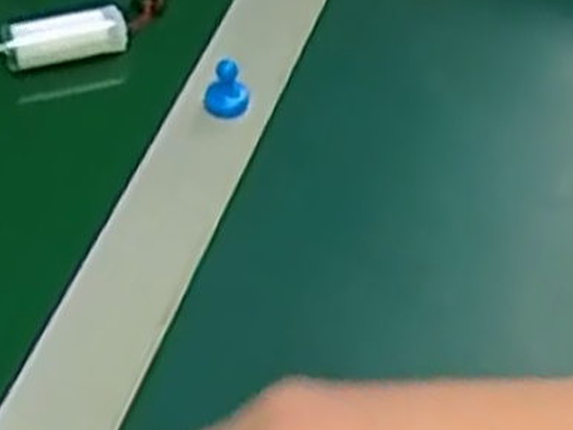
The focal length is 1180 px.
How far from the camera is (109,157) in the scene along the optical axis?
0.62m

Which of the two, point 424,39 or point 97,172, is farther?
point 97,172

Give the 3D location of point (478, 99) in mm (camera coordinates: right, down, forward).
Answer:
(85, -51, 517)

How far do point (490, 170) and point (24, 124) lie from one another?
24.8 cm

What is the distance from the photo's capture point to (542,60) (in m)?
0.54

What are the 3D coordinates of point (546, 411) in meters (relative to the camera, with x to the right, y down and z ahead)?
(0.067, 0.051, 0.304)

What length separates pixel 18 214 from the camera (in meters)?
0.62

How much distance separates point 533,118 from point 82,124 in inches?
9.32

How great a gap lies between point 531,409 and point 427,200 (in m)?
0.20

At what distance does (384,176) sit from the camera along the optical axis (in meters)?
0.50

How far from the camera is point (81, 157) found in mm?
619

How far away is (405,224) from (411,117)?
0.157 feet

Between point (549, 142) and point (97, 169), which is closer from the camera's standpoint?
point (549, 142)

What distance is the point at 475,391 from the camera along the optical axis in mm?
316

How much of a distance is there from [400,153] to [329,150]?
1.22 inches

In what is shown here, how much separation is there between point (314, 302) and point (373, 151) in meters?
0.07

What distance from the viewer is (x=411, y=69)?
1.715 ft

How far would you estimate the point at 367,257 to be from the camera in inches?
19.60

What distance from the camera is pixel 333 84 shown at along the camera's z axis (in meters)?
0.52

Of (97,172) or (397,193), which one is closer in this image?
(397,193)

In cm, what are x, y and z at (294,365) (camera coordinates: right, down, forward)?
(0.4, 6.1, 49.2)
